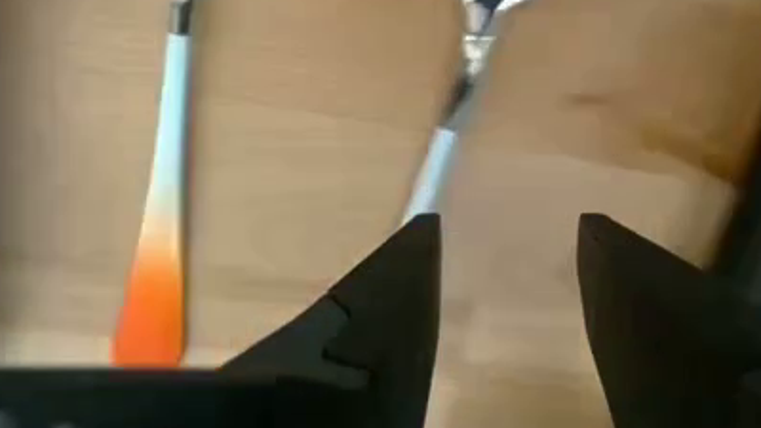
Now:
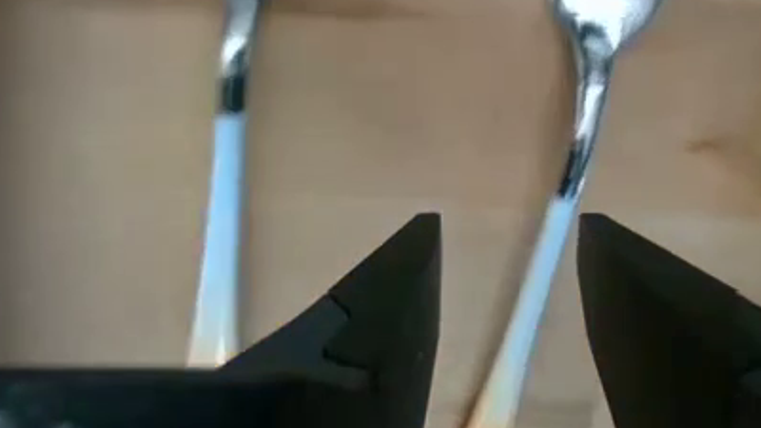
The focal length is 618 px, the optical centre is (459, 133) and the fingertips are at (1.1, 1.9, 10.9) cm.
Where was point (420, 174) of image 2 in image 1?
[334, 97]
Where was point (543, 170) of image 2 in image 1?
[437, 103]
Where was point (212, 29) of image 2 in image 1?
out of view
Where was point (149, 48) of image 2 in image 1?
out of view
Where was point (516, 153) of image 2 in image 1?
[417, 88]
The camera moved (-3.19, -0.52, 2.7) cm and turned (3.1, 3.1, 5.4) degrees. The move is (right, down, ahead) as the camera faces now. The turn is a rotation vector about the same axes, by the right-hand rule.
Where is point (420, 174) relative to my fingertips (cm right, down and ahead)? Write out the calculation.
In image 1: (334, 97)
Lens distortion: small
Corrected for the turn = (334, 97) rotated by (-3.1, -3.1, -5.4) degrees = (298, 144)
Shift in x = 298 - 420 = -122 px
Pixels from centre = 298 - 459 = -161 px
Depth = (focal length · move right - pixels from centre · move ahead) / shift = (618 · (-3.19) - (-161) · 2.7) / (-122) = (-1971.42 - (-434.7)) / (-122) = -1536.72 / (-122) = 12.6 cm
Right of the camera = (x - centre x) · depth / focal length = (420 - 459) · 12.6 / 618 = -0.8 cm
Down from the camera = (y - centre y) · depth / focal length = (174 - 133) · 12.6 / 618 = 0.8 cm
From the fingertips = (right, down, depth) - fingertips = (-0.8, 0.8, 12.6) - (1.1, 1.9, 10.9) = (-1.9, -1.1, 1.7) cm
Between the fingers? no
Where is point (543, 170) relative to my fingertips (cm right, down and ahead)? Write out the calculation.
In image 1: (437, 103)
Lens distortion: small
Corrected for the turn = (437, 103) rotated by (-3.1, -3.1, -5.4) degrees = (402, 140)
Shift in x = 402 - 543 = -141 px
Pixels from centre = 402 - 459 = -57 px
Depth = (focal length · move right - pixels from centre · move ahead) / shift = (618 · (-3.19) - (-57) · 2.7) / (-141) = (-1971.42 - (-153.9)) / (-141) = -1817.52 / (-141) = 12.9 cm
Right of the camera = (x - centre x) · depth / focal length = (543 - 459) · 12.9 / 618 = 1.8 cm
Down from the camera = (y - centre y) · depth / focal length = (170 - 133) · 12.9 / 618 = 0.8 cm
From the fingertips = (right, down, depth) - fingertips = (1.8, 0.8, 12.9) - (1.1, 1.9, 10.9) = (0.7, -1.1, 2.0) cm
Between the fingers? no
